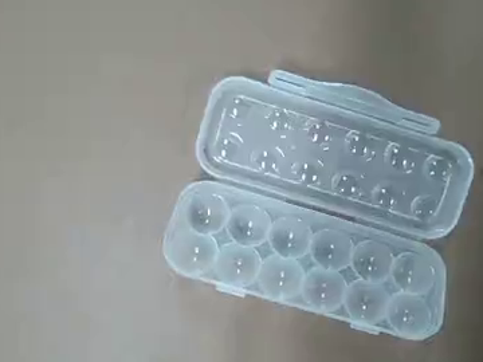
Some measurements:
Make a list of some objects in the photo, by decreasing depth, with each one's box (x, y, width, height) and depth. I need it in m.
- light blue object: [164, 71, 310, 270], 0.590 m
- clear plastic egg container: [196, 71, 278, 168], 0.587 m
- clear plastic egg container: [164, 181, 281, 160], 0.570 m

